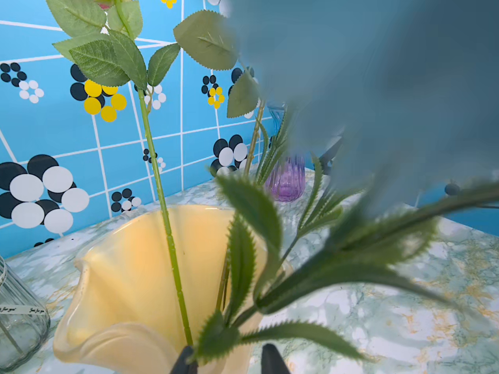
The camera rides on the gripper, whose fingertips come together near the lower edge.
Q1. Quick sanity check: is the yellow vase at (x=120, y=273) closer than 30 cm to the end effector tips? (yes/no)
A1. yes

